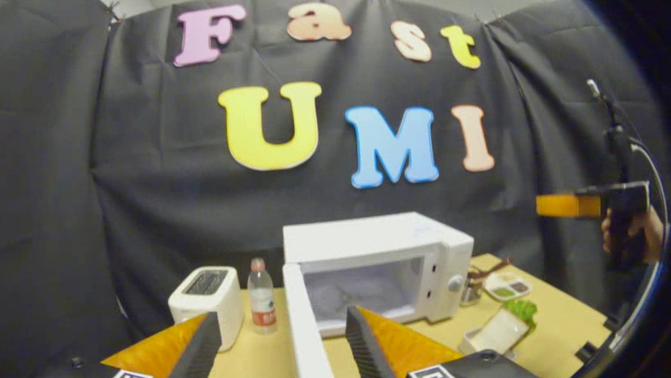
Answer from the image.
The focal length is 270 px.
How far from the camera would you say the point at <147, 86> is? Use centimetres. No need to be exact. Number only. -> 72
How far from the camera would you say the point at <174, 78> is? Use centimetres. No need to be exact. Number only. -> 75
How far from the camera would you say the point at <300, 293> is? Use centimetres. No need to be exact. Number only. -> 39
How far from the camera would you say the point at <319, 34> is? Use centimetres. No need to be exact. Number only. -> 89
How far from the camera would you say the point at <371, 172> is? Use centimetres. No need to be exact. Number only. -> 93
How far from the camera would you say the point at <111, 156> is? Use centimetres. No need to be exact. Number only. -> 69
